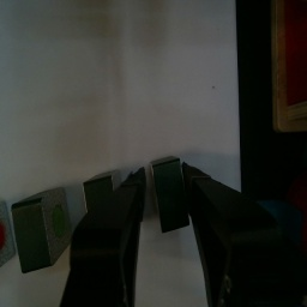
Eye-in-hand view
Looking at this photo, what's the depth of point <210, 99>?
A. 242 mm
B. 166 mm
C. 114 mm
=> B
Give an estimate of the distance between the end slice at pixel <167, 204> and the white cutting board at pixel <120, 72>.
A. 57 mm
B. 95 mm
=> B
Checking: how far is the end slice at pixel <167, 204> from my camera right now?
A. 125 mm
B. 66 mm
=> A
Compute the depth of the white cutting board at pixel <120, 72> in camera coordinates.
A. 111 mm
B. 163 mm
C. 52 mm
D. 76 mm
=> B
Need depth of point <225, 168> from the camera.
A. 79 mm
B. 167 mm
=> B
